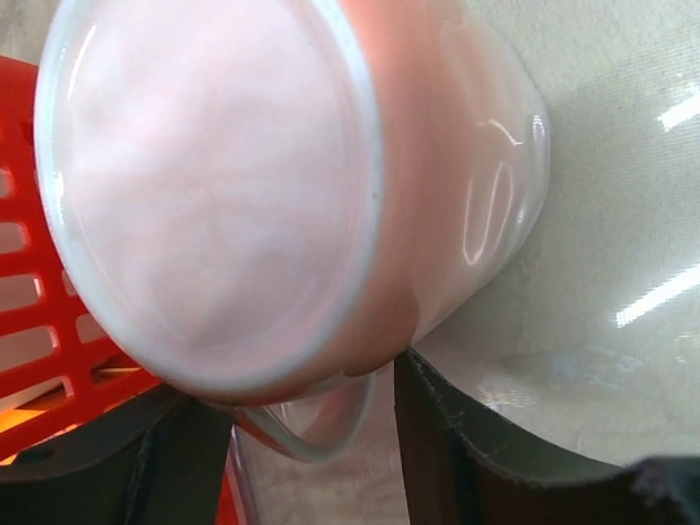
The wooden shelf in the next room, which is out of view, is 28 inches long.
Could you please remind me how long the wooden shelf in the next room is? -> The wooden shelf in the next room is 28 inches long.
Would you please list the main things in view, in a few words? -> Pink mug, red basket, black gripper fingers, pale surface
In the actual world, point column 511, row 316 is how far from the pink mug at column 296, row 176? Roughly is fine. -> The distance from point column 511, row 316 to the pink mug at column 296, row 176 is 9 cm.
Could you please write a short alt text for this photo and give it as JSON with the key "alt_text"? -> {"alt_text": "A pink mug tipped over near black gripper fingers, with a red plastic basket at the left on a pale, shiny surface."}
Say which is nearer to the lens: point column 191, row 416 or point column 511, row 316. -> Out of point column 191, row 416 and point column 511, row 316, closest to the camera is point column 191, row 416.
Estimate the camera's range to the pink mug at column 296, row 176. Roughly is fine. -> The distance between the lens and the pink mug at column 296, row 176 is 8 cm.
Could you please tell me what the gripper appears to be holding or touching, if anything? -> A pink mug, near its handle
